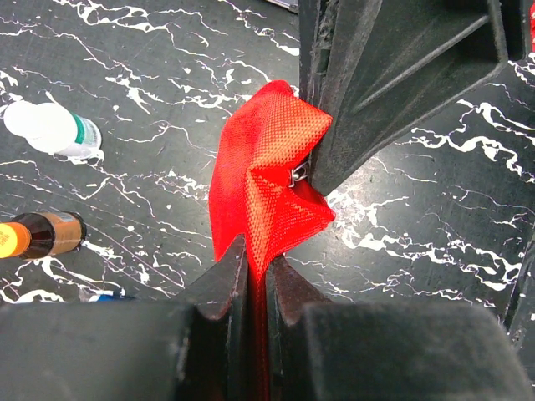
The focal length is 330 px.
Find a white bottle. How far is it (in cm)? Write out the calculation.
Position in the image: (54, 131)
Edge pixels: (41, 150), (63, 107)
Size in the image = sqrt((63 - 41)^2 + (150 - 107)^2) = 48 px
Physical size ≈ 4.4 cm
Depth = focal length * physical size / size in the image = 330 * 4.4 / 48 = 30.3 cm
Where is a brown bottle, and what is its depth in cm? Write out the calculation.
Position in the image: (34, 236)
Edge pixels: (42, 213), (43, 257)
Size in the image = sqrt((43 - 42)^2 + (257 - 213)^2) = 44 px
Physical size ≈ 4.0 cm
Depth = focal length * physical size / size in the image = 330 * 4.0 / 44 = 30.0 cm
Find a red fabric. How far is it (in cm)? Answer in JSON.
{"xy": [270, 135], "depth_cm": 11.0}
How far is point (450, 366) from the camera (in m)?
0.030
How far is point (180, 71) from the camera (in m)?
0.368
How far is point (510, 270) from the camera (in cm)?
38.3
